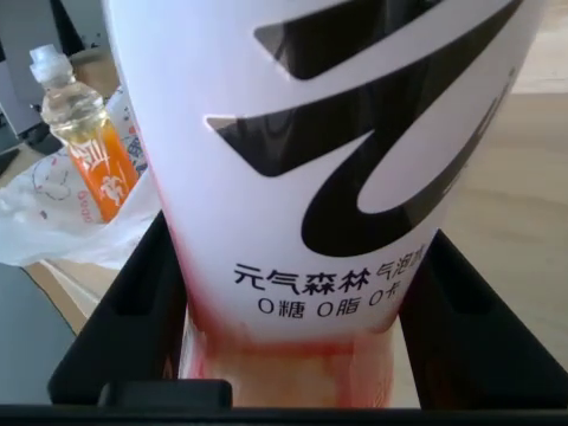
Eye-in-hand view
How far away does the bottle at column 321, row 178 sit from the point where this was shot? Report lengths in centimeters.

It's roughly 5.8cm from the lens.

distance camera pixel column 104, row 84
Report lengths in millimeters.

It's 882mm away.

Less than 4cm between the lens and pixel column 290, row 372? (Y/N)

N

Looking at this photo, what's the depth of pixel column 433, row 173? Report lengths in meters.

0.062m, roughly.

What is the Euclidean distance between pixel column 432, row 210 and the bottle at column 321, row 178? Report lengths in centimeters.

About 2.4cm apart.

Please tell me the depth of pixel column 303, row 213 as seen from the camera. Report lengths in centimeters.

About 6.2cm from the camera.

